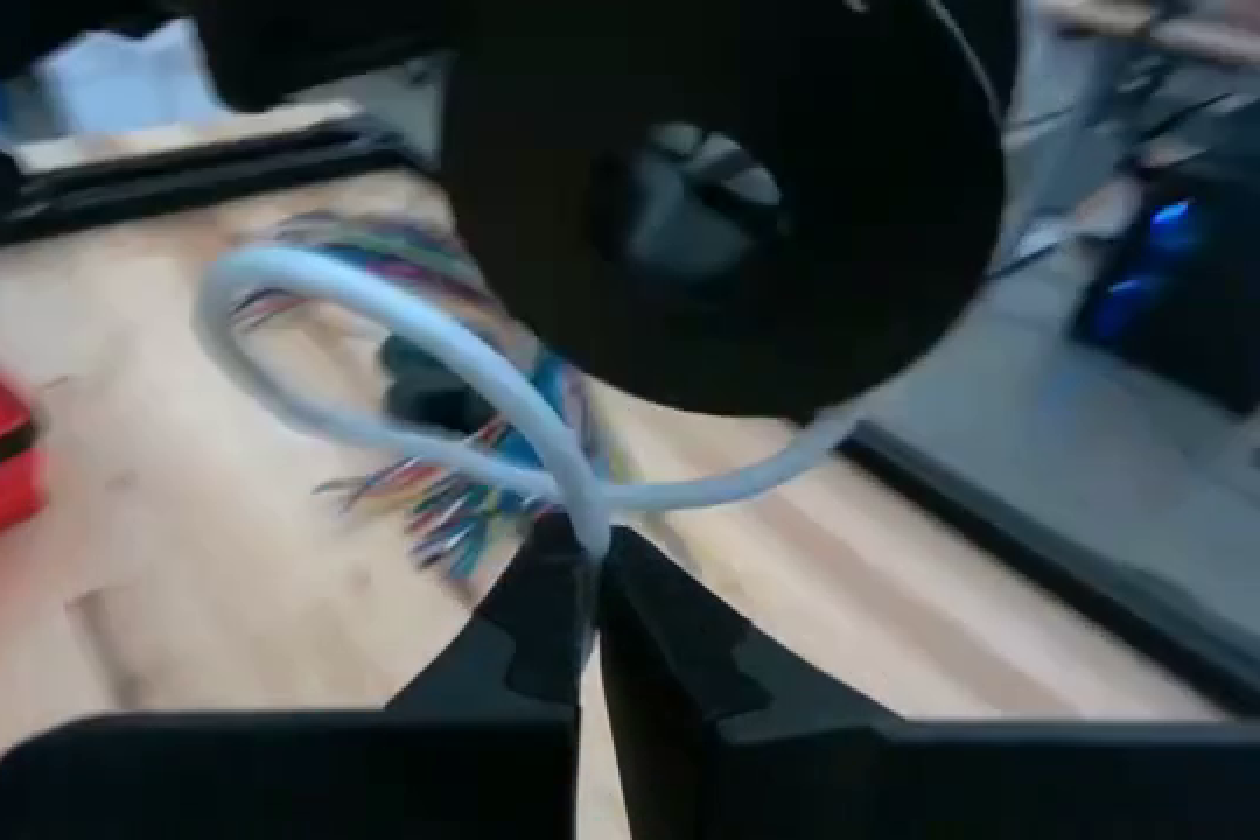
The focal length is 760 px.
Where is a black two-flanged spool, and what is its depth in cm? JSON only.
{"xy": [855, 89], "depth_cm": 8.1}
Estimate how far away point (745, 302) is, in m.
0.10
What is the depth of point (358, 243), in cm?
53.1
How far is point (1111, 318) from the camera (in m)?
1.99
